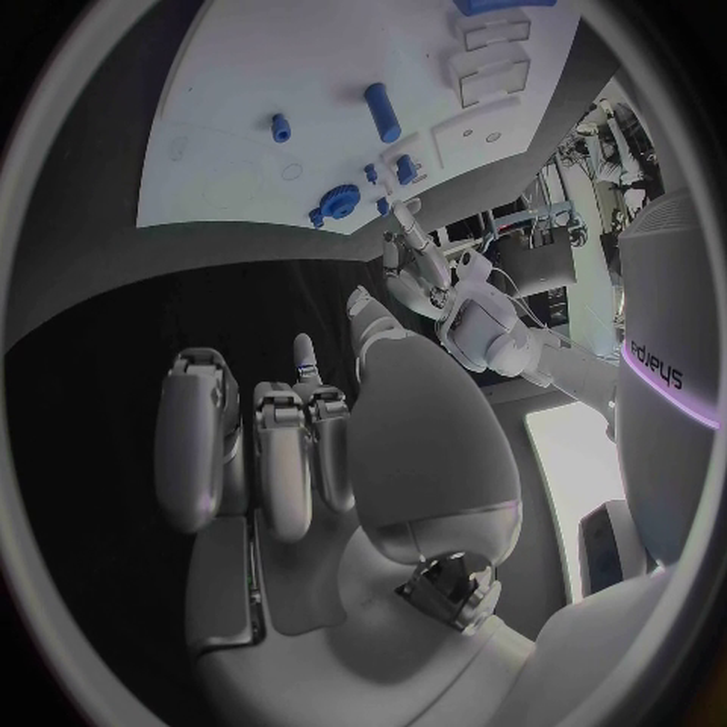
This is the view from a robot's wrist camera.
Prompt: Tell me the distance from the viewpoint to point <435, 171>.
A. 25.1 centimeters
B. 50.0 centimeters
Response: A. 25.1 centimeters

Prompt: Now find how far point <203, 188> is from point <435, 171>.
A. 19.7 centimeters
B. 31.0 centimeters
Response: B. 31.0 centimeters

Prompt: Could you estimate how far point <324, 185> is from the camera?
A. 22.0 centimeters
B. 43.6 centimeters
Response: A. 22.0 centimeters

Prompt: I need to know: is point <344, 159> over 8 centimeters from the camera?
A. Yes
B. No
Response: A. Yes

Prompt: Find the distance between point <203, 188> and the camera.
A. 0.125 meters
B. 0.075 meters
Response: A. 0.125 meters

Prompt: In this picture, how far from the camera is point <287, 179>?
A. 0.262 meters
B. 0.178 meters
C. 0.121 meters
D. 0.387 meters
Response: B. 0.178 meters

